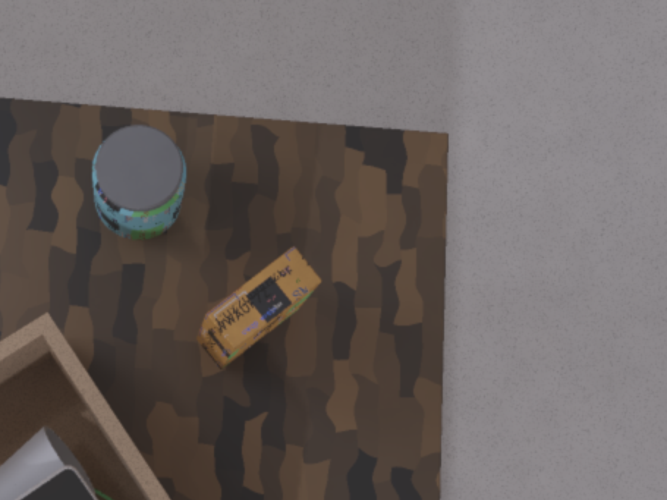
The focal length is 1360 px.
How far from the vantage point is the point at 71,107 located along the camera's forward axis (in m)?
1.364

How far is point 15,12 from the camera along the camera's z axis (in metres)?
2.135

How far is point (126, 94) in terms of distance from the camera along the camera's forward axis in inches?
84.10

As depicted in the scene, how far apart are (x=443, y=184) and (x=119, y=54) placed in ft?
2.945

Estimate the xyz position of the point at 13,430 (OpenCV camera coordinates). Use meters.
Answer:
(-0.304, 0.172, 1.293)

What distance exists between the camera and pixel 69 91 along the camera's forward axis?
2.123 m

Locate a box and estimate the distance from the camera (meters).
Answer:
[257,307], 1.176 meters

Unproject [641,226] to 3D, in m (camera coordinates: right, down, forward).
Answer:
(0.503, -0.038, 2.223)

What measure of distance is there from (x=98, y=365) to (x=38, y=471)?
0.163 meters

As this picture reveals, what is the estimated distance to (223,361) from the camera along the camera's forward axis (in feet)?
4.194

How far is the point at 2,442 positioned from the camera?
1290mm

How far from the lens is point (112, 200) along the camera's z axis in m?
1.224

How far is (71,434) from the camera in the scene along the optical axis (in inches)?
51.20
